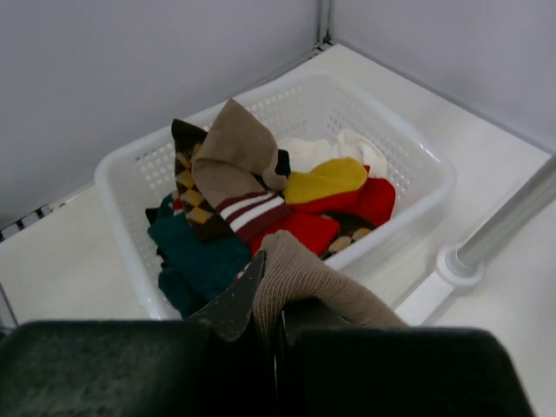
Prompt: In three-dimensional space, how far apart are the point at x=103, y=252 and the point at x=400, y=334? Answer in centimetres.
Response: 48.2 centimetres

Prompt: Depth to the point at x=354, y=220, please. Answer in centimetres.
Response: 39.5 centimetres

Prompt: Need depth of the point at x=404, y=62 from the camera. Answer in centimetres.
Response: 64.1 centimetres

Prompt: Along the viewing direction, how far away is the point at x=477, y=43? Answer in centimetres.
Response: 52.4 centimetres

Prompt: farther from camera: the point at x=103, y=252 or the point at x=545, y=323?
Response: the point at x=103, y=252

Prompt: is the camera less than 2.3 centimetres away from the point at x=400, y=334
True or false?
Response: false

